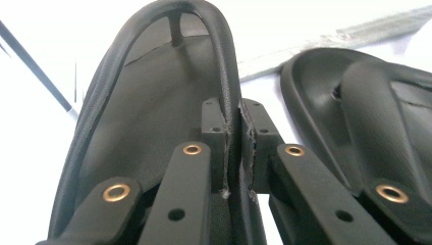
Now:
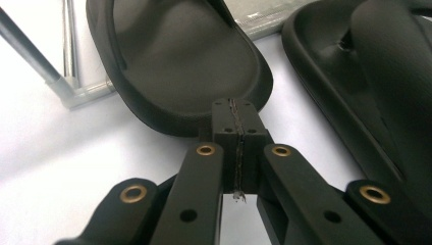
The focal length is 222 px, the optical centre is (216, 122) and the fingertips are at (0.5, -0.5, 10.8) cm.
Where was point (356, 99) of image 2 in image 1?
[342, 153]
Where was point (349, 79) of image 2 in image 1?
[339, 130]
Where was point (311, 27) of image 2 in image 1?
[308, 73]
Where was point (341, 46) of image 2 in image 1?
[334, 95]
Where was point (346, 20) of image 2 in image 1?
[341, 73]
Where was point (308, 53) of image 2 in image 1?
[303, 101]
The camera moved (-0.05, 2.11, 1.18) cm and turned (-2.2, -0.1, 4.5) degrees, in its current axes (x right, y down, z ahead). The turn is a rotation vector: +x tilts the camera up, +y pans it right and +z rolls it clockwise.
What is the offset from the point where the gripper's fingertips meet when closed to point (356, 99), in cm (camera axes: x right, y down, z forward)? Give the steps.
Same point in image 1: (342, 153)
Lens distortion: small
Without the rotation = (342, 153) rotated by (2.2, 0.1, -4.5) degrees = (344, 134)
Disparity in y = 134 - 99 = 35 px
Pixels from centre = 134 - 122 = 12 px
Depth = (focal length * move down - pixels from centre * move ahead) / disparity = (222 * 2.11 - 12 * 1.18) / 35 = (468.42 - 14.16) / 35 = 454.26 / 35 = 13.0 cm
Right of the camera = (x - centre x) * depth / focal length = (356 - 216) * 13.0 / 222 = 8.2 cm
Down from the camera = (y - centre y) * depth / focal length = (99 - 122) * 13.0 / 222 = -1.3 cm
Offset = (right, down, depth) - fingertips = (8.2, -1.3, 13.0) - (0.5, -0.5, 10.8) = (7.7, -0.8, 2.2) cm
Between the fingers? no
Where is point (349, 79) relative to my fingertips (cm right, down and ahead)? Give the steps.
Same point in image 1: (339, 130)
Lens distortion: small
Without the rotation = (339, 130) rotated by (2.2, 0.1, -4.5) degrees = (339, 112)
Disparity in y = 112 - 79 = 33 px
Pixels from centre = 112 - 122 = -10 px
Depth = (focal length * move down - pixels from centre * move ahead) / disparity = (222 * 2.11 - (-10) * 1.18) / 33 = (468.42 - (-11.8)) / 33 = 480.22 / 33 = 14.6 cm
Right of the camera = (x - centre x) * depth / focal length = (349 - 216) * 14.6 / 222 = 8.7 cm
Down from the camera = (y - centre y) * depth / focal length = (79 - 122) * 14.6 / 222 = -2.8 cm
Offset = (right, down, depth) - fingertips = (8.7, -2.8, 14.6) - (0.5, -0.5, 10.8) = (8.2, -2.3, 3.8) cm
Between the fingers? no
